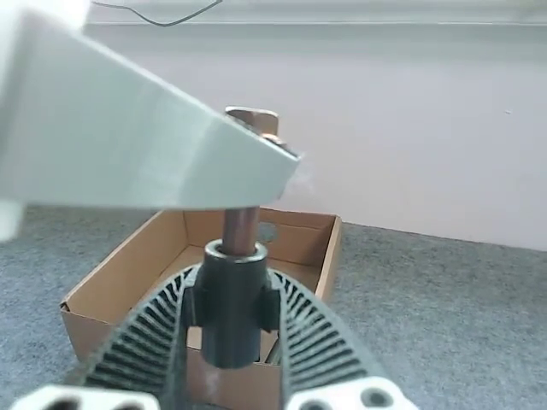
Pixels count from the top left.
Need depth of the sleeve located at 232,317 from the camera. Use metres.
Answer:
0.108 m.
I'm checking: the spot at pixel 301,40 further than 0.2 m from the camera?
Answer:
Yep.
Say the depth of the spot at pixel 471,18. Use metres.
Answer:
0.346 m.
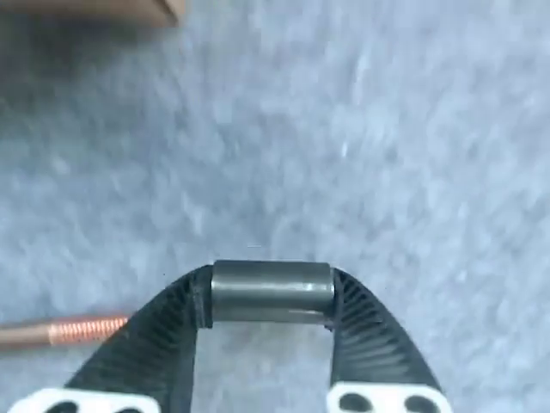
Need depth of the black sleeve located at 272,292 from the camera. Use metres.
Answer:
0.110 m.
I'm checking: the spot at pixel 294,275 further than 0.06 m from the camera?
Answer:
Yep.
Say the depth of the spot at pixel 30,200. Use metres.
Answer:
0.141 m.
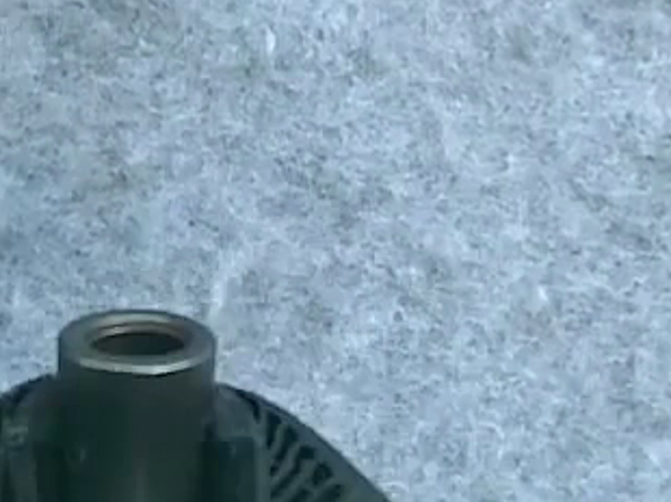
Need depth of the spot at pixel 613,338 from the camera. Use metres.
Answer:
0.178 m.
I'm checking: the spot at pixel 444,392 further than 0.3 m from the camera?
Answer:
Nope.
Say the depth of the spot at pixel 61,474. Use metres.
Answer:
0.117 m.
